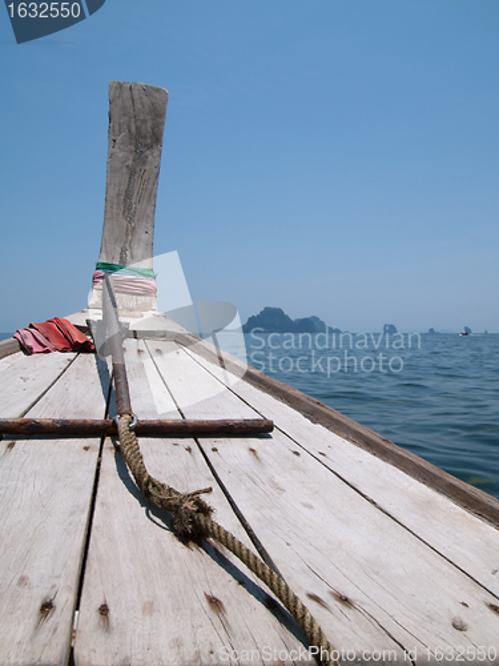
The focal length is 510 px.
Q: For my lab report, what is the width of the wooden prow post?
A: About 26 cm.
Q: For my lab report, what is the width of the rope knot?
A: About 10 cm.
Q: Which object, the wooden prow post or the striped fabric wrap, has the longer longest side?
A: The wooden prow post.
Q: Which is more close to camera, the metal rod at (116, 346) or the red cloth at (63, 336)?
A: The metal rod.
